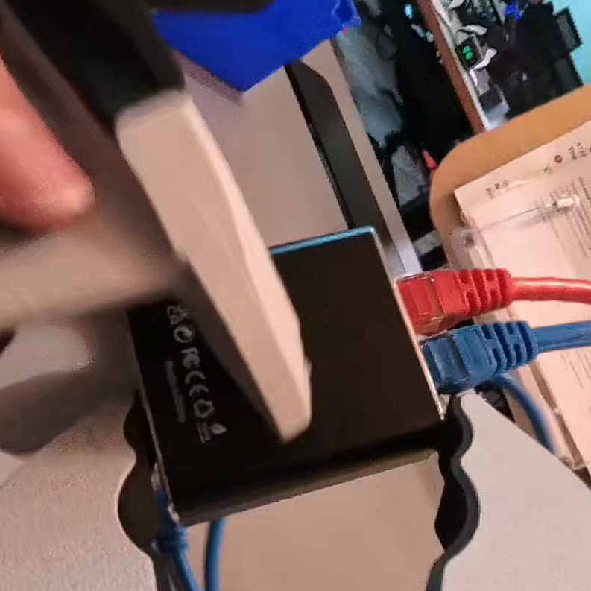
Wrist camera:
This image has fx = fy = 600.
[request] Let me check the distance from pixel (379, 447) to pixel (84, 250).
(A) 6 cm (B) 4 cm (C) 15 cm (D) 10 cm
[reply] A
[request] Let me check the distance from pixel (455, 443) to pixel (201, 191).
(A) 4 cm (B) 10 cm (C) 7 cm
[reply] C
[request] From where this photo was taken, how far away is pixel (201, 191)?
(A) 6 cm (B) 10 cm
[reply] B
[request] Where along the depth axis is pixel (249, 247), counting from the camera?
(A) 10 cm (B) 5 cm (C) 7 cm (D) 14 cm
[reply] A
